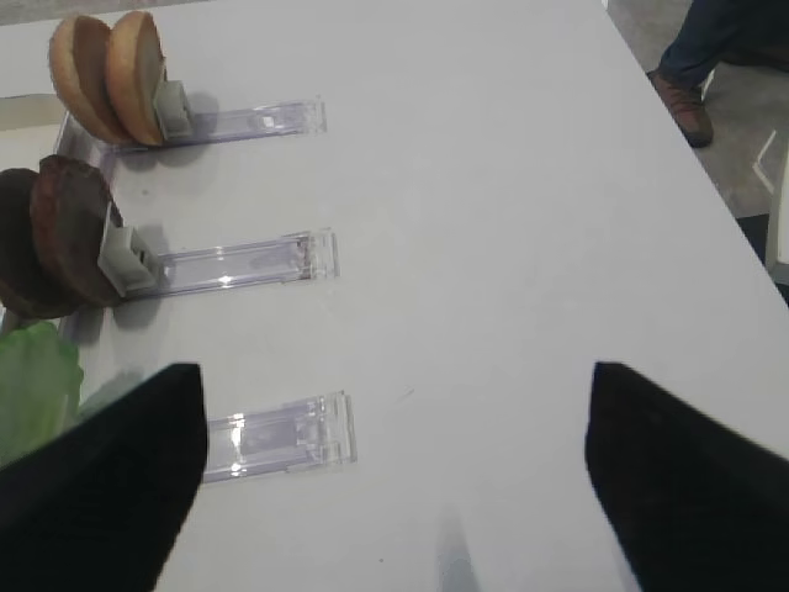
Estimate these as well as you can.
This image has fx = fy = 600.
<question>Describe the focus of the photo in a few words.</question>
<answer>Slightly soft, with blurry dark foreground shapes</answer>
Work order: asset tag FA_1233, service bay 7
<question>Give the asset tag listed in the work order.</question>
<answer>The asset tag listed is FA_1233.</answer>
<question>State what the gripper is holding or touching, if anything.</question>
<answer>The gripper doesn't appear to be holding anything; the space between the dark shapes at the bottom shows only the white tabletop.</answer>
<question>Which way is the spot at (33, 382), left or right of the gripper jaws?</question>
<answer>Left.</answer>
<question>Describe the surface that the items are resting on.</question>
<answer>They are on a smooth, plain white tabletop.</answer>
